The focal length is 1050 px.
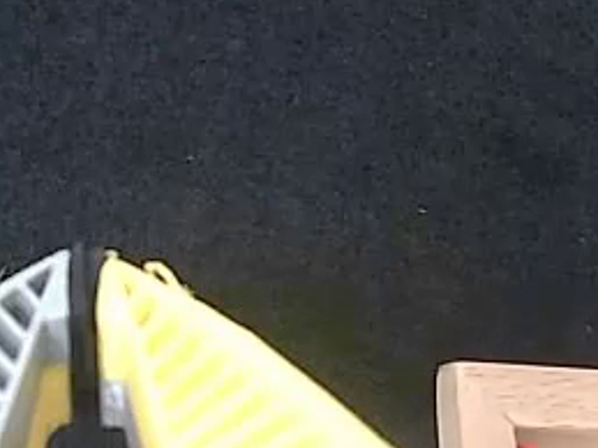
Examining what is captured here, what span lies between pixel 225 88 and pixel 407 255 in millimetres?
45

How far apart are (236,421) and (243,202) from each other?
0.09 metres

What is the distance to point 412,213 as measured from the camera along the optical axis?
200 millimetres

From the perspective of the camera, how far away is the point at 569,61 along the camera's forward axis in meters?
0.22

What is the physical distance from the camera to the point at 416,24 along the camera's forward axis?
0.698 feet

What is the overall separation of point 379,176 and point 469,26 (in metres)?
0.04

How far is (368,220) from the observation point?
0.20 meters

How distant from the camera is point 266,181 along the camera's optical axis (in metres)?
0.19

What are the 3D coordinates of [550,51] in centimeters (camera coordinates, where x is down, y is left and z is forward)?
(-3.5, -5.0, 22.0)

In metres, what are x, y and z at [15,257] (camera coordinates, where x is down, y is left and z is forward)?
(0.006, 0.048, 0.176)

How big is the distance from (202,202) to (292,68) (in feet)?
0.11

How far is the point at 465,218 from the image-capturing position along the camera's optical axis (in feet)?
0.67

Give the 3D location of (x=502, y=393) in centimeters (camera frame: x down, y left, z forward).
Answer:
(2.8, -3.4, 18.9)

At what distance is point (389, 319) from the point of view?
0.632ft

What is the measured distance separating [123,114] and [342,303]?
5.2 cm

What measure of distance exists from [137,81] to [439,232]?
62mm

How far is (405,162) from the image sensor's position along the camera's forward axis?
0.20 meters

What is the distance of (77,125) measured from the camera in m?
0.19
